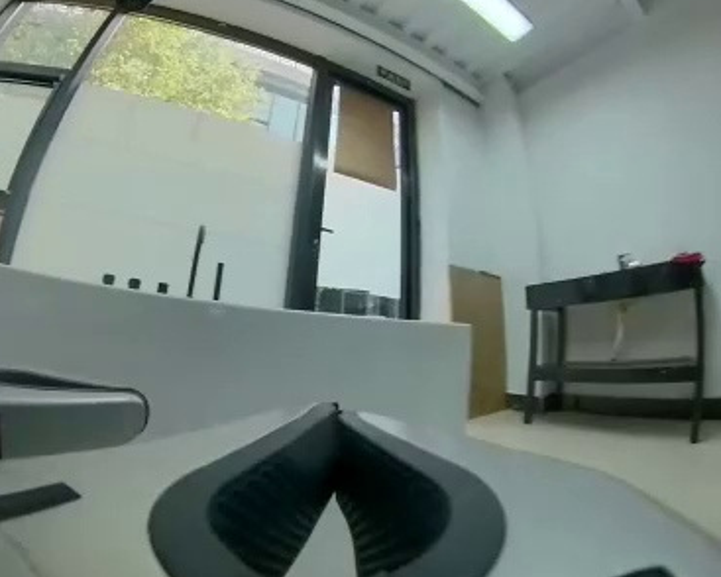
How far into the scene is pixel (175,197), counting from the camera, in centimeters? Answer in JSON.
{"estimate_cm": 143.9}

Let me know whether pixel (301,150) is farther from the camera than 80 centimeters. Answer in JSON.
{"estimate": true}

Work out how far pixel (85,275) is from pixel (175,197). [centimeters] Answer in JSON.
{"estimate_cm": 65.4}

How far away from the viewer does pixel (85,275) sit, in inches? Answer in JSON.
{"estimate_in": 46.1}

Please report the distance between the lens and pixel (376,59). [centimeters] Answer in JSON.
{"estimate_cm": 196.4}

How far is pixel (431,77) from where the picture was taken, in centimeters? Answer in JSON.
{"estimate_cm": 215.5}

